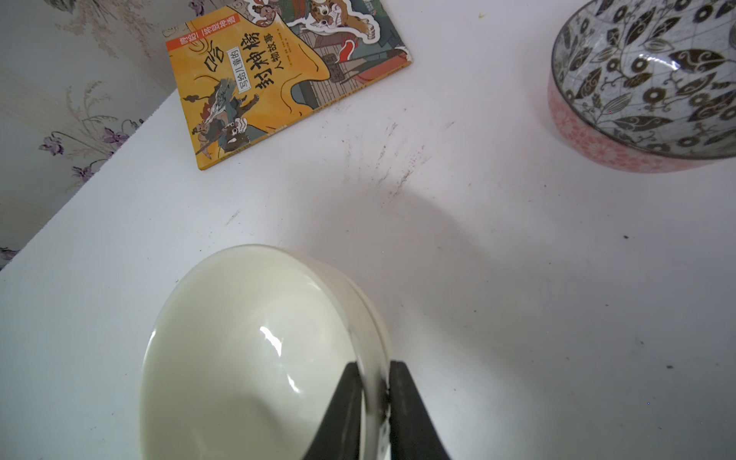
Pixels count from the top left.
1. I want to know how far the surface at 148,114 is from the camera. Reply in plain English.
The surface at 148,114 is at a depth of 34.5 cm.
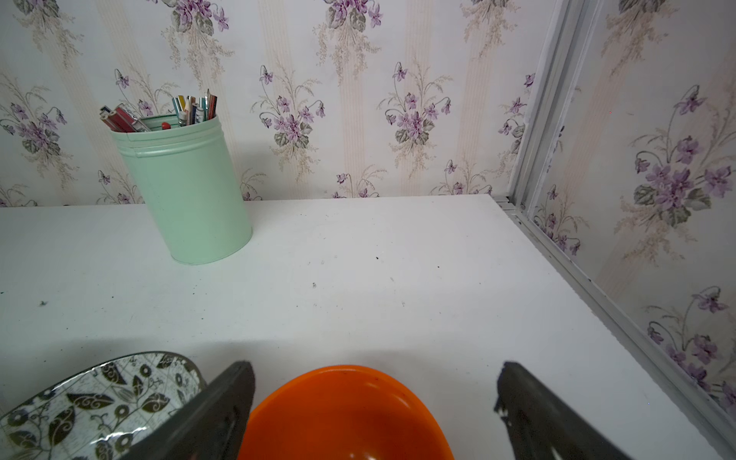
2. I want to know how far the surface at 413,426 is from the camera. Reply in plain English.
The surface at 413,426 is at a depth of 13.6 cm.
